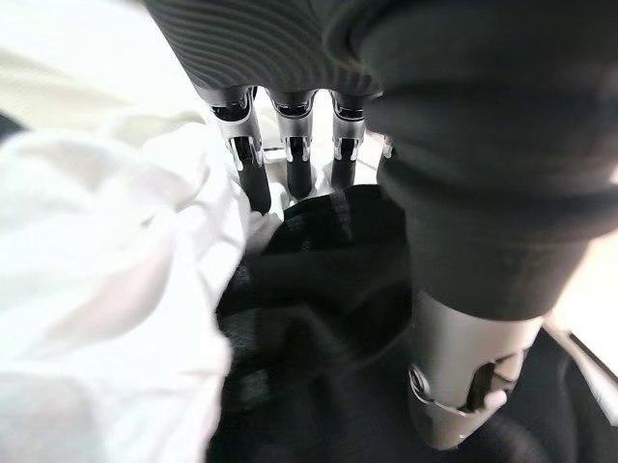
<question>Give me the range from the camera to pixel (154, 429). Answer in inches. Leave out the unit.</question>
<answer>3.9</answer>
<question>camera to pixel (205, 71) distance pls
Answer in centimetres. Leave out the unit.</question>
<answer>8.5</answer>
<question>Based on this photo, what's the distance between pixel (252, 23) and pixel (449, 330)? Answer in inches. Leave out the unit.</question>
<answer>3.0</answer>
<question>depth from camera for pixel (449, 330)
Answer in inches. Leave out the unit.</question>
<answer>2.5</answer>
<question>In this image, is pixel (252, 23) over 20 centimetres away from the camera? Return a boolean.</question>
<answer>false</answer>
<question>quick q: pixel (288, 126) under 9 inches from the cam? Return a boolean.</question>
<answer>true</answer>
